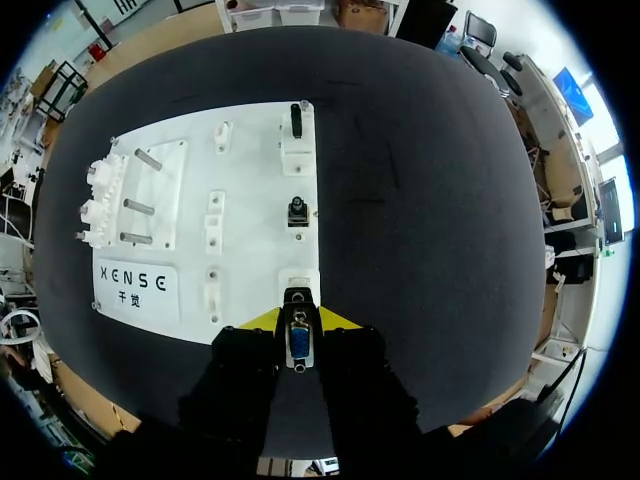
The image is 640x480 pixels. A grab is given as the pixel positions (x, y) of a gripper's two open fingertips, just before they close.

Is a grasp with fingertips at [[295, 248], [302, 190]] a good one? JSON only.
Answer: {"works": true}

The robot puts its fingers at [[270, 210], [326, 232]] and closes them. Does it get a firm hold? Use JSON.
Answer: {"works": true}

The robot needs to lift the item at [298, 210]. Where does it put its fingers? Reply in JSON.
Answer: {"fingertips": [[276, 217], [321, 218]]}

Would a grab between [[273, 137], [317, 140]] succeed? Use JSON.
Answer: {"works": true}

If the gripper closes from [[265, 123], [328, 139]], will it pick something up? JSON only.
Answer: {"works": true}

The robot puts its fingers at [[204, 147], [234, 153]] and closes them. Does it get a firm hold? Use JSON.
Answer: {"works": false, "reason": "slips"}

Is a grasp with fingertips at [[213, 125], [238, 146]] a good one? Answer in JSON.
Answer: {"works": true}

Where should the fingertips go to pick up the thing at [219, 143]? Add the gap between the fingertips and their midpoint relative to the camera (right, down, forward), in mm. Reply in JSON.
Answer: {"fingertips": [[209, 133], [240, 134]], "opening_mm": 36, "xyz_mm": [-86, -103, 191]}

